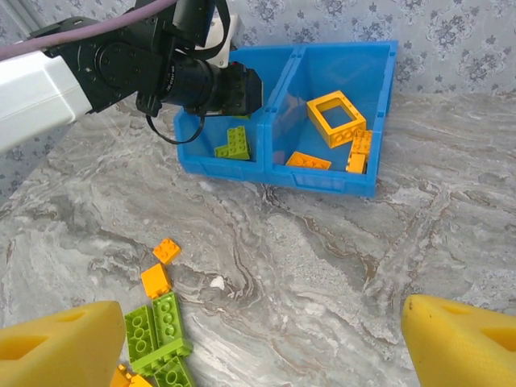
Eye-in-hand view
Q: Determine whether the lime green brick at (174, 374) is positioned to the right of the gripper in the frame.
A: No
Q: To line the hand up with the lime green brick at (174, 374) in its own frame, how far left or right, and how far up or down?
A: Left by 9.7 cm, down by 26.7 cm.
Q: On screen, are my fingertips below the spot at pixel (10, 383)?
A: No.
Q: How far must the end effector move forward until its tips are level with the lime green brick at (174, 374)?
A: Roughly 16.6 cm.
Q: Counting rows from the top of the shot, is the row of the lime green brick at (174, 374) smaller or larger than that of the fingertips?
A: Larger.
